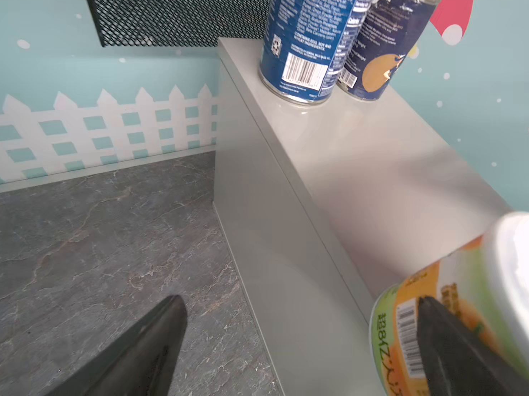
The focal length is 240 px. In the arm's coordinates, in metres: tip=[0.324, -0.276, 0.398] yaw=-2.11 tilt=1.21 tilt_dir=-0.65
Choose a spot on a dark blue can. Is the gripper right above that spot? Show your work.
Dark blue can: at (322, 0)
Where the gripper would land: (225, 381)
Gap right in the picture ≈ 0.003 m
Gap up in the picture ≈ 0.185 m
Picture right, in the arm's axes = (cos(yaw), sin(yaw)) = (cos(-2.11), sin(-2.11)) = (-0.513, -0.858)
Picture up, in the arm's axes = (-sin(yaw), cos(yaw)) = (0.858, -0.513)
Move = gap right · picture right + gap up · picture up = 0.003 · (-0.513, -0.858) + 0.185 · (0.858, -0.513) = (0.157, -0.097) m
Goal = tip + move = (0.324, -0.276) + (0.157, -0.097) = (0.481, -0.373) m
Distance to move = √(0.157² + (-0.097)²) = 0.185 m
Lined up (within 0.02 m)? 0.185 ≥ 0.02, so no
